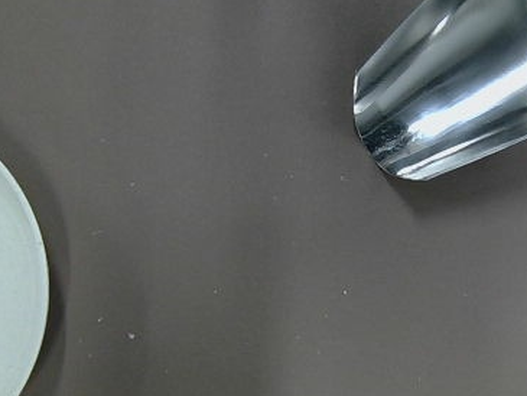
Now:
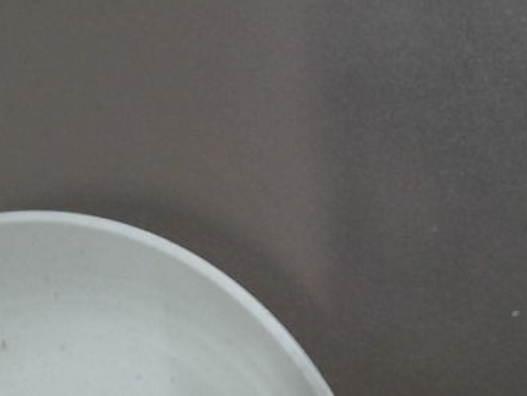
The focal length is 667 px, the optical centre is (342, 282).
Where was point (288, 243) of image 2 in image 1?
[29, 136]
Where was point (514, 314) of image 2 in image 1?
[131, 183]
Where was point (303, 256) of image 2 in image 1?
[36, 143]
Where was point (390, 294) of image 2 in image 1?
[76, 167]
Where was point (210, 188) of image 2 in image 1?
out of view
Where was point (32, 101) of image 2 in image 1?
out of view
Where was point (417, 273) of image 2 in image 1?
[90, 159]
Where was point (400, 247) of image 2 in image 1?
[84, 145]
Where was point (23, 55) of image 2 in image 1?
out of view
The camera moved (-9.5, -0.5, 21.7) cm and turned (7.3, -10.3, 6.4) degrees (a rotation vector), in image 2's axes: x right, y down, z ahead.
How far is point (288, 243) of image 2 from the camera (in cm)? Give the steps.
Match in image 1: (29, 136)
Lens distortion: small
Without the rotation = (29, 136) rotated by (-7.3, 10.3, -6.4) degrees = (160, 256)
Shift in x = 160 - 288 = -128 px
Pixels from centre = 160 - 342 = -182 px
Depth = (focal length * move right - pixels from centre * move ahead) / shift = (667 * (-9.5) - (-182) * 21.7) / (-128) = (-6336.5 - (-3949.4)) / (-128) = -2387.1 / (-128) = 18.6 cm
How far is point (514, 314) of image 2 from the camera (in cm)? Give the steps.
Match in image 1: (131, 183)
Lens distortion: small
Without the rotation = (131, 183) rotated by (-7.3, 10.3, -6.4) degrees = (254, 287)
Shift in x = 254 - 514 = -260 px
Pixels from centre = 254 - 342 = -88 px
Depth = (focal length * move right - pixels from centre * move ahead) / shift = (667 * (-9.5) - (-88) * 21.7) / (-260) = (-6336.5 - (-1909.6)) / (-260) = -4426.9 / (-260) = 17.0 cm
